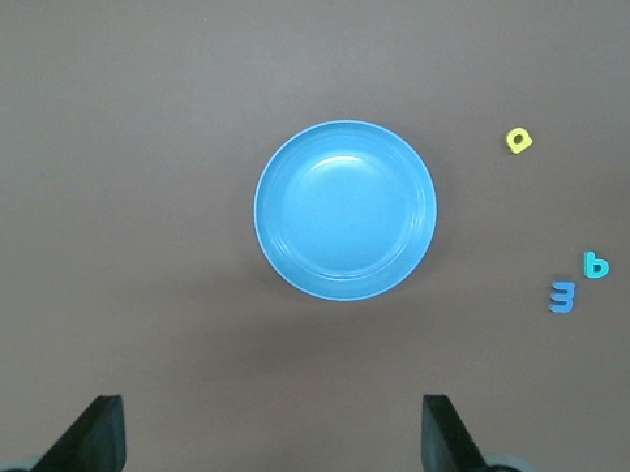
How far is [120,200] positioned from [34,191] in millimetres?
98

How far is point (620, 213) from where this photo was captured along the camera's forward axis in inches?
22.83

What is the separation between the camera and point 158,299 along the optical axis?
58.4 centimetres

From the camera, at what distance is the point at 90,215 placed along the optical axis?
0.567 meters

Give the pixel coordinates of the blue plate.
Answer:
(346, 210)

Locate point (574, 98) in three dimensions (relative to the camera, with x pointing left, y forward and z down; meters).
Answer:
(-0.288, 0.558, -0.153)

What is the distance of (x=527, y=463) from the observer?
0.625 m

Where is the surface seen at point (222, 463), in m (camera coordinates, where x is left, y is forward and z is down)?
(0.112, 0.619, 0.275)

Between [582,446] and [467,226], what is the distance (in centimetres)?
31.0

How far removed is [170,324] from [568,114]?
51.1cm

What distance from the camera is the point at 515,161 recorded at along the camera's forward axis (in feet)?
1.861

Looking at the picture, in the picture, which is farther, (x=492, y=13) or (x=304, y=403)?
(x=304, y=403)

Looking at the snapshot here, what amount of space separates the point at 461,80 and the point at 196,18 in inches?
11.68

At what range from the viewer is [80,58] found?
0.538 meters

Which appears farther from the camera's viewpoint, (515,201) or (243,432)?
(243,432)

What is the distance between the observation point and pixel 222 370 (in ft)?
1.966

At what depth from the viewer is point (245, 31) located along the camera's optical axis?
538mm
